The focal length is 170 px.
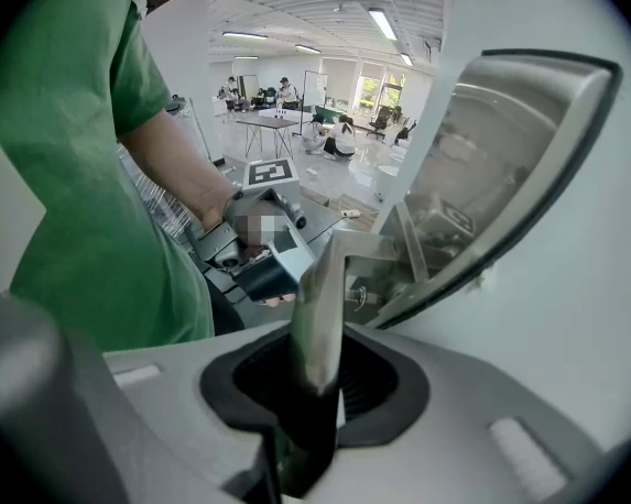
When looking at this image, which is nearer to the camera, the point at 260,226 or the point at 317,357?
the point at 317,357

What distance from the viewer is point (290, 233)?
16.1cm

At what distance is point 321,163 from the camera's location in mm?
2847

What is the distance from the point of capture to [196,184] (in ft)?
0.662

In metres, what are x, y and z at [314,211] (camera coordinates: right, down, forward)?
(-0.012, -0.421, 1.693)

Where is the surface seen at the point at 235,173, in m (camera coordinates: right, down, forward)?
(-1.201, -1.154, 2.150)

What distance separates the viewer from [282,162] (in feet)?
0.668

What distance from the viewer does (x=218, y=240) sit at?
0.173m

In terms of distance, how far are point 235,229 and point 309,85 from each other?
14.774 ft

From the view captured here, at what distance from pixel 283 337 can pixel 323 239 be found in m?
1.418

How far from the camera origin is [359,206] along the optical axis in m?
2.007

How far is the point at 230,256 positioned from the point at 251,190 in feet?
0.259

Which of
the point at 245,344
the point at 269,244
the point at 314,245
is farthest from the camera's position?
the point at 314,245

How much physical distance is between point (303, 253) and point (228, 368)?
0.115 meters

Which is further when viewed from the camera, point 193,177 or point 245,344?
point 193,177

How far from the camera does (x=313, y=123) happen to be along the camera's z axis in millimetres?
2860

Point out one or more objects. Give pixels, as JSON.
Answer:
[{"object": "silver handle lever", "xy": [323, 288]}]

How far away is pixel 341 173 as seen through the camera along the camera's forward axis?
8.825 ft
